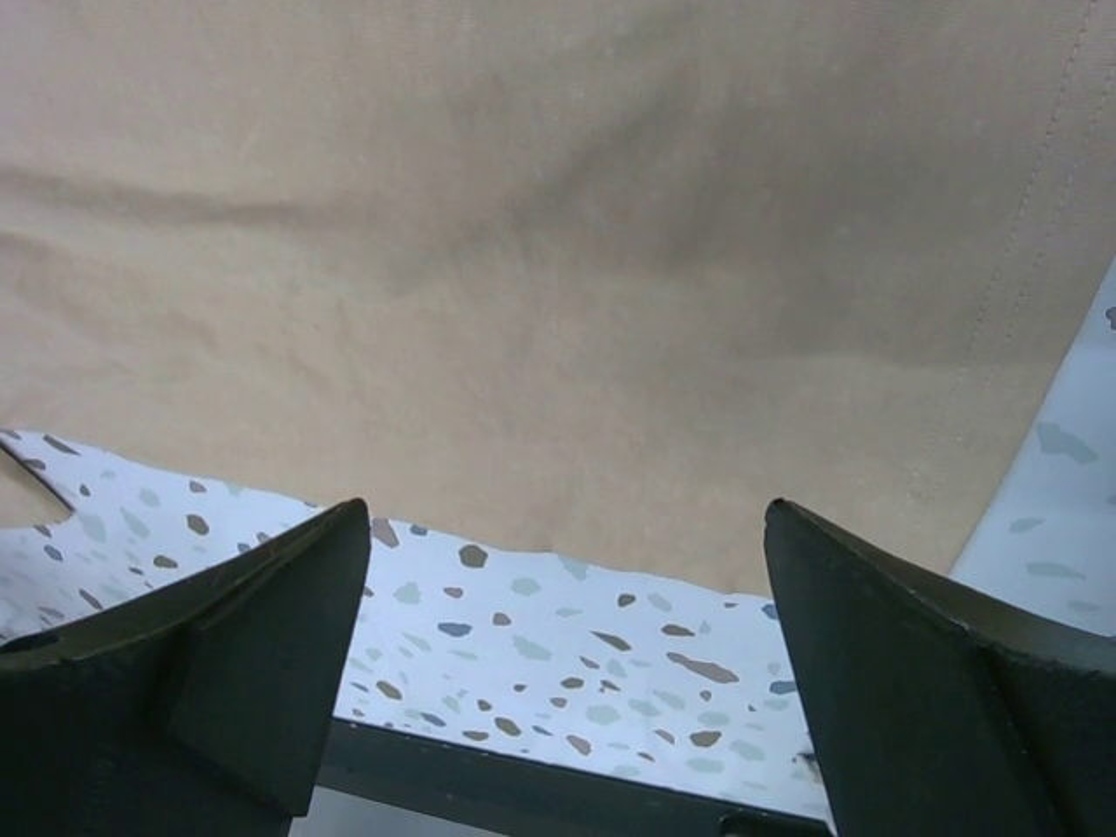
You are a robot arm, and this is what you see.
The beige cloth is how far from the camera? 18.0 cm.
